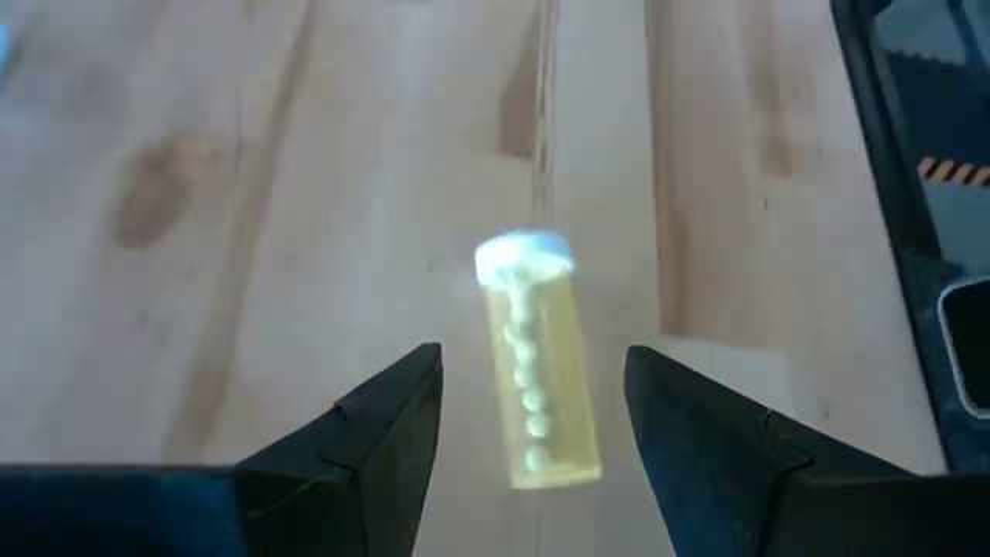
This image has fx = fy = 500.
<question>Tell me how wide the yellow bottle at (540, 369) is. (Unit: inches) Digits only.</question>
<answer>1.1</answer>
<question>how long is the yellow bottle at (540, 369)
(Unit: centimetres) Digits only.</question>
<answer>7.2</answer>
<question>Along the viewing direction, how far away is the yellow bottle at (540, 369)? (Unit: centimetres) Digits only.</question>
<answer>14.3</answer>
